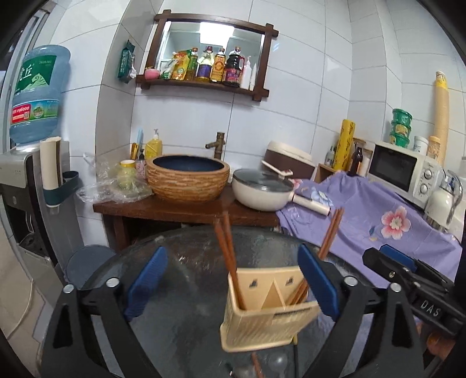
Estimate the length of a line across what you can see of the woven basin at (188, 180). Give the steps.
True size ≈ 34.8 cm
Edge pixels: (145, 176), (227, 182)
Size in pixels = √((227 − 145)² + (182 − 176)²) = 82 px
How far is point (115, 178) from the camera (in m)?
0.62
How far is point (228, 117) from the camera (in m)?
0.98
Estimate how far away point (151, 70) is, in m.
0.70
